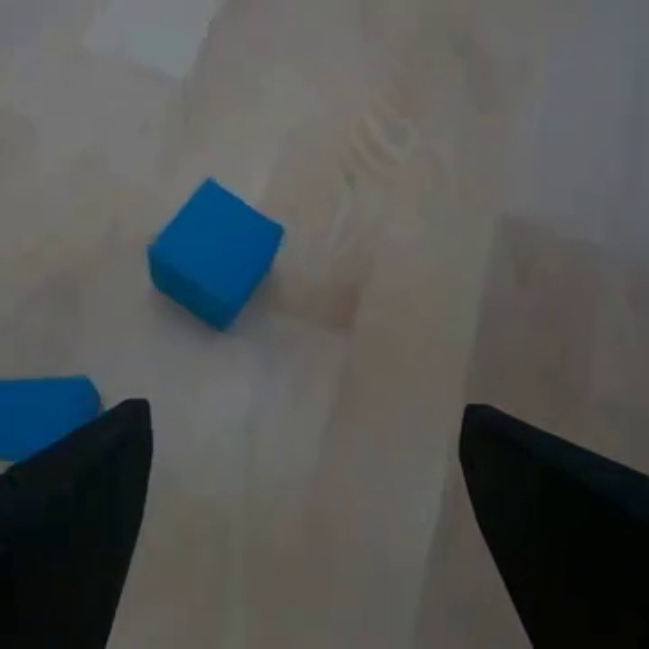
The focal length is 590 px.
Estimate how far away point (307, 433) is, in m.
0.188
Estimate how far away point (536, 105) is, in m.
0.237
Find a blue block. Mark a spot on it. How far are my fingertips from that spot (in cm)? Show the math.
Where the fingertips would meet: pixel (308, 425), depth ≈ 10.9 cm
Blue block: pixel (215, 246), depth ≈ 17.1 cm
Forward = object depth - fingertip depth = 17.1 - 10.9 = 6.2 cm
Right of the fingertips ≈ -2.1 cm
Down from the fingertips ≈ -4.2 cm
Straight-line distance = √(forward² + right² + down²) = √(6.2² + (-2.1)² + (-4.2)²) = 7.8 cm
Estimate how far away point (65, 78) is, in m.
0.216
